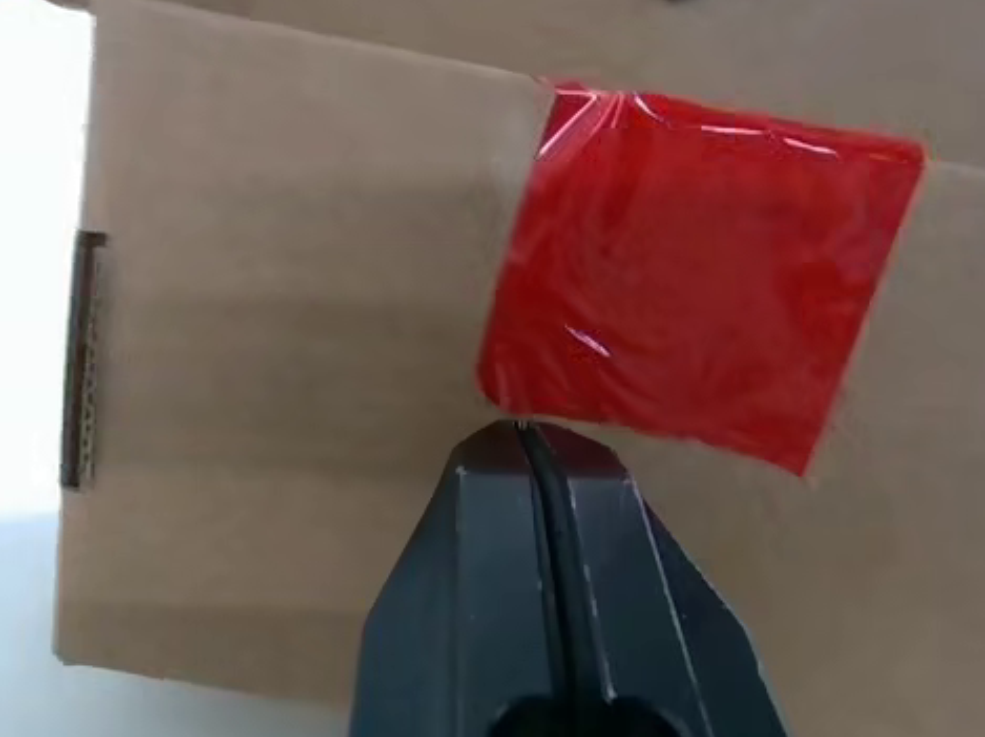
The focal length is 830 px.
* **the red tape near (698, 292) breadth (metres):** 0.041
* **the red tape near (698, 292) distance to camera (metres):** 0.094
